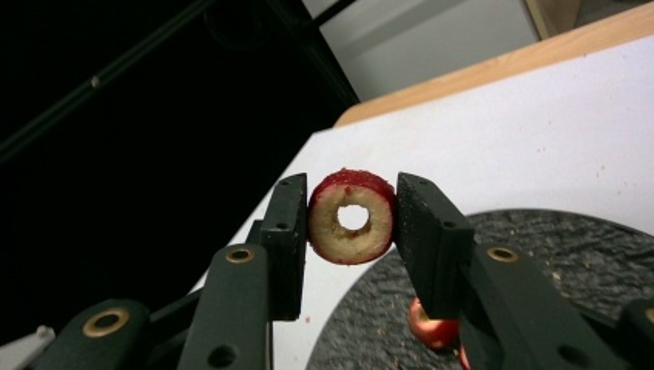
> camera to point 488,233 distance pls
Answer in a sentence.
Relative to the camera, point 488,233 sits at a depth of 20.5 centimeters.
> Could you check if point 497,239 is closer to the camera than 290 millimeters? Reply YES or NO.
YES.
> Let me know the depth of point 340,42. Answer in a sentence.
From the lens, point 340,42 is about 168.0 centimeters away.
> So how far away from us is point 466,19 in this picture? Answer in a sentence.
In this image, the depth of point 466,19 is roughly 133.0 centimeters.
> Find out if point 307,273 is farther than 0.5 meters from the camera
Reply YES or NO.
NO.
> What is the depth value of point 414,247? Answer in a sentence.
The distance between the lens and point 414,247 is 8.8 centimeters.
